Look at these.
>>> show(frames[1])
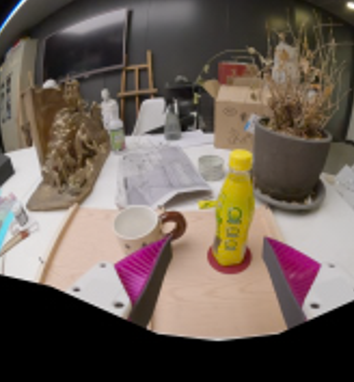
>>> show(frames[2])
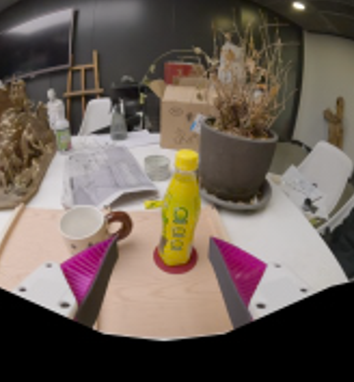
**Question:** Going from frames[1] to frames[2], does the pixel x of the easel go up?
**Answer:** no

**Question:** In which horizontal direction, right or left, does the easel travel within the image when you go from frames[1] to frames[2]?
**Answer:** left

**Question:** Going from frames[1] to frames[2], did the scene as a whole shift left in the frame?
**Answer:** yes

